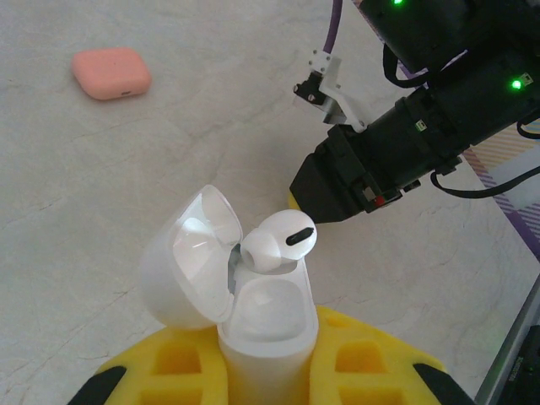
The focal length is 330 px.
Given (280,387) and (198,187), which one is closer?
(280,387)

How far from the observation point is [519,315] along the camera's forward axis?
1.447 feet

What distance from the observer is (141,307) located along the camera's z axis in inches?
8.92

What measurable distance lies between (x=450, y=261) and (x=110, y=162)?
406mm

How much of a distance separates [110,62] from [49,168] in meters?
0.107

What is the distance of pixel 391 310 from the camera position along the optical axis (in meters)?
0.334

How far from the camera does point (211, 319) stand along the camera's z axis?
62 millimetres

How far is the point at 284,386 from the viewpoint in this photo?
0.205ft

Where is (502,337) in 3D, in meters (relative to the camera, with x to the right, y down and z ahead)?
(0.290, 0.164, 0.401)

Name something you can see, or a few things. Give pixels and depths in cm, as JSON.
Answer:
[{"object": "white charging case", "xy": [268, 333], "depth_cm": 6.6}, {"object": "lid", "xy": [187, 257], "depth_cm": 6.8}]

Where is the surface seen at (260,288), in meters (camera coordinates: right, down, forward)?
(-0.001, 0.020, 0.079)

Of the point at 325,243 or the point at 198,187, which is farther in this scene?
the point at 325,243

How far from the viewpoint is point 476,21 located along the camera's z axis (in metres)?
0.187

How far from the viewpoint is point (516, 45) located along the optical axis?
0.187 m

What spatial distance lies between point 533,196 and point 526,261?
0.141 metres

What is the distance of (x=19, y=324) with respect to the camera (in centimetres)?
19.2

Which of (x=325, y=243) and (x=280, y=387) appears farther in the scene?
(x=325, y=243)

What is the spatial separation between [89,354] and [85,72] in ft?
0.696
